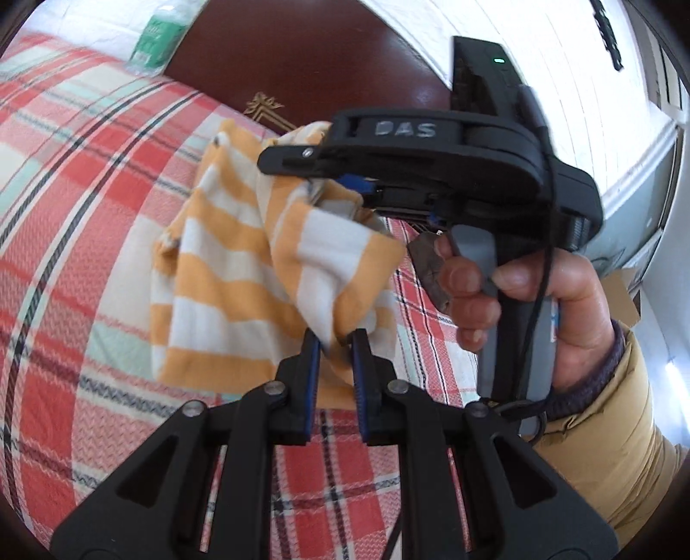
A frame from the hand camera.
straight-line distance the point at (389, 67) to the orange-and-white striped garment located at (242, 266) (m) = 0.361
distance from camera to the orange-and-white striped garment located at (242, 266) (m) = 0.155
camera range to the point at (196, 262) (m) = 0.136
the point at (198, 286) depth (from camera) (m) = 0.131
the point at (433, 291) vs the point at (442, 363) closest = point at (442, 363)
distance the point at (442, 363) to the point at (196, 262) (m) = 0.306
